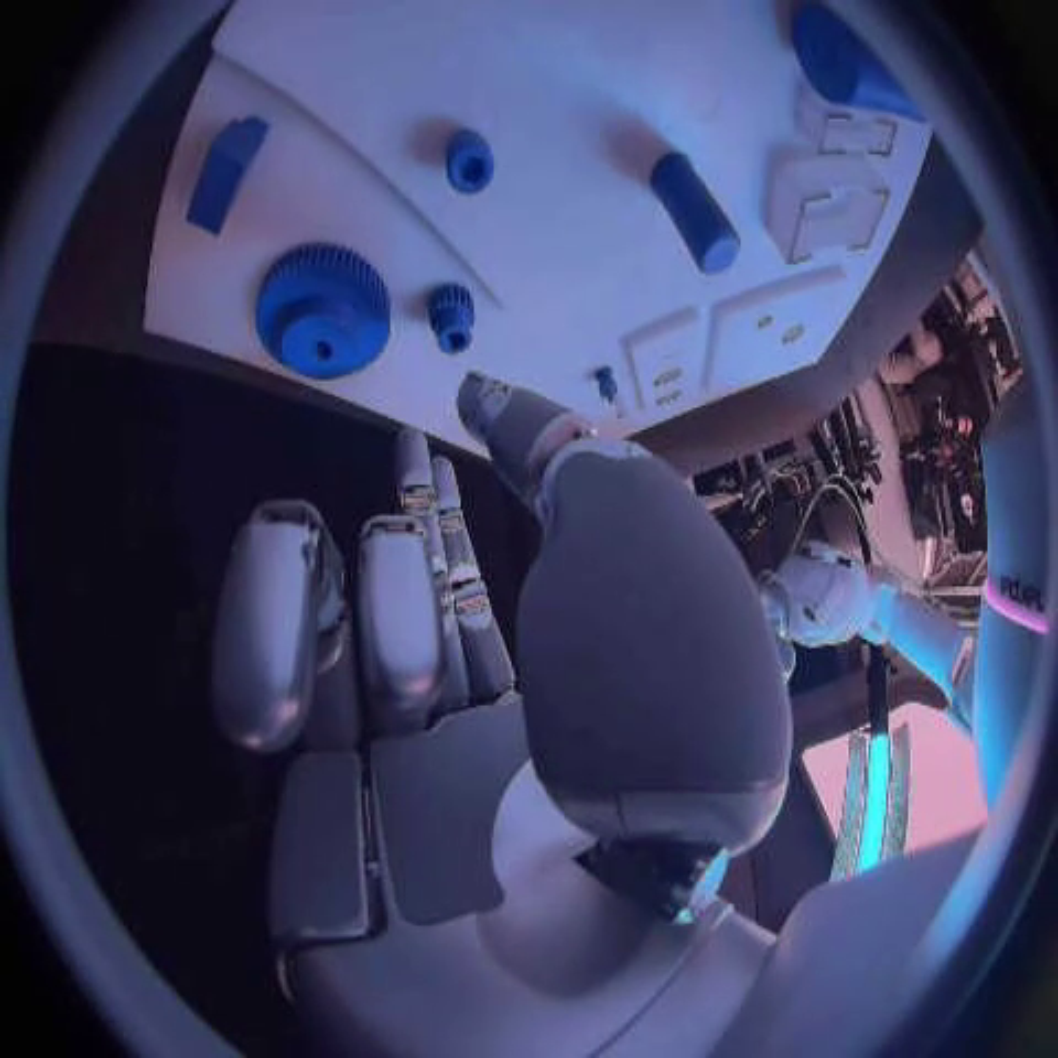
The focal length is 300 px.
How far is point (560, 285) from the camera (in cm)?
12.5
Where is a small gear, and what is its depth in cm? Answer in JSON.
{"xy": [452, 316], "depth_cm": 11.7}
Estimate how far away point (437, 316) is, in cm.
11.9
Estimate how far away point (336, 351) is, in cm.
10.5
